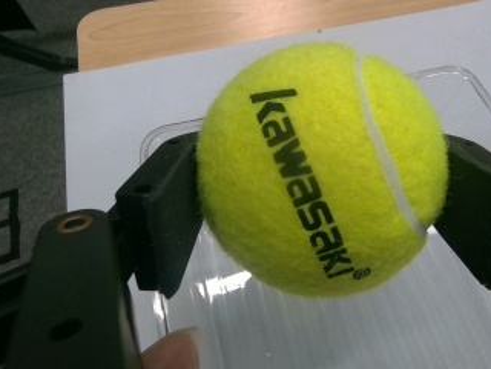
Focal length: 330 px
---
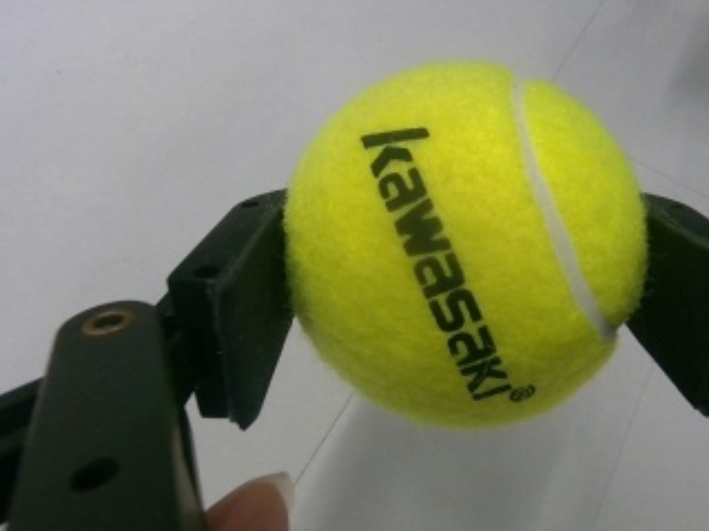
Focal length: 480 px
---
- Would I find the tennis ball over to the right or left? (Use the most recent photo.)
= right
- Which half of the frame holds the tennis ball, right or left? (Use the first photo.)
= right
